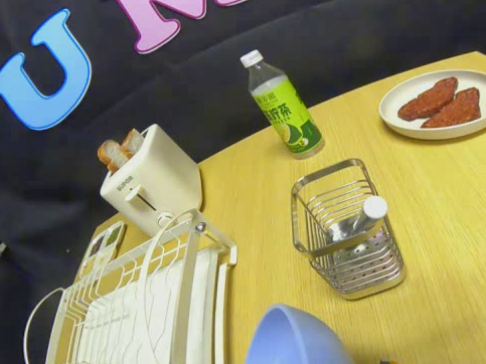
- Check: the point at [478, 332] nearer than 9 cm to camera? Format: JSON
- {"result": false}
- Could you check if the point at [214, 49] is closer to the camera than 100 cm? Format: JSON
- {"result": true}
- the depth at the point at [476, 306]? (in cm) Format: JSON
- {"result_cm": 19.3}
